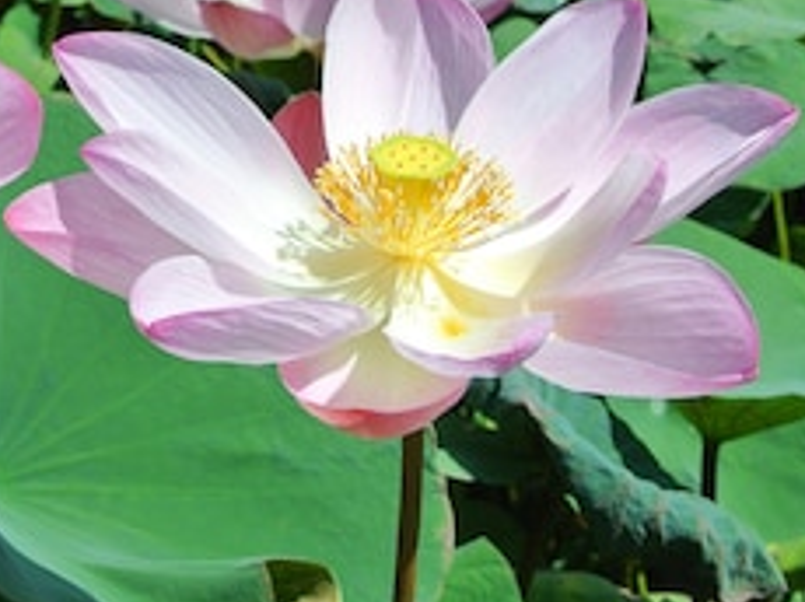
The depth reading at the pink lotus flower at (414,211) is 45.6 inches.
